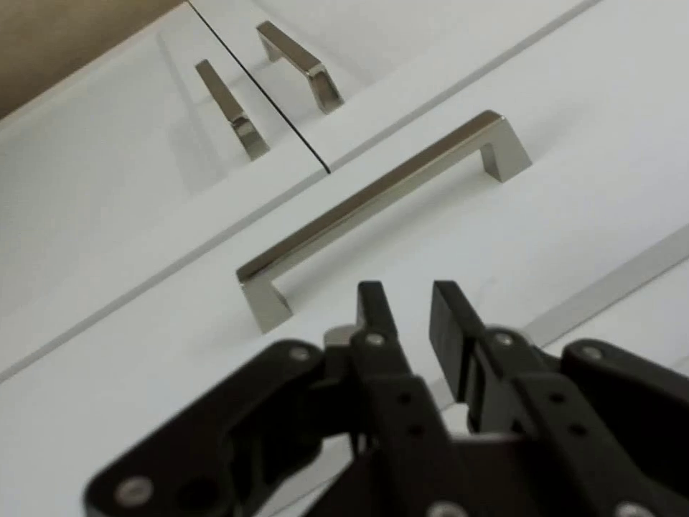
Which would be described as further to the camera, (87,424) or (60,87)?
(60,87)

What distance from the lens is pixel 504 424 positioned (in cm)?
11.0

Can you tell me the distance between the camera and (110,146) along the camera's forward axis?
20.17 inches

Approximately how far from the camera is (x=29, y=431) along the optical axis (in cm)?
26.7

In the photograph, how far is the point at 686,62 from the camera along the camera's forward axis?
269mm

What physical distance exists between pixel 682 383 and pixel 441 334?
6.2 centimetres

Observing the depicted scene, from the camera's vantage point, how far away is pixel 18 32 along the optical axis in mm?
790

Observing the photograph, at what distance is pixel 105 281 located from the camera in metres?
0.327

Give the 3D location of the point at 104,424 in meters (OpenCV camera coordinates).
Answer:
(-0.117, 0.081, 0.250)

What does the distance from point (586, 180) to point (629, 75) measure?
7.9 centimetres

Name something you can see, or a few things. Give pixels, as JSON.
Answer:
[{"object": "metal handle", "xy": [369, 196]}]

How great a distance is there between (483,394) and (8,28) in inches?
36.95

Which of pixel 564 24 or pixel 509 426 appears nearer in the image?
pixel 509 426

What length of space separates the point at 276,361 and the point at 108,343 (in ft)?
0.706

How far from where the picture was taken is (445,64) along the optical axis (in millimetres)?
348

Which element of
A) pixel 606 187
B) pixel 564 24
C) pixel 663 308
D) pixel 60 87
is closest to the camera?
pixel 663 308

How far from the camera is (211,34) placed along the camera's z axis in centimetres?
62.6

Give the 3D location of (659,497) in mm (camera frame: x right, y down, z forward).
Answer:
(43, 33, 75)
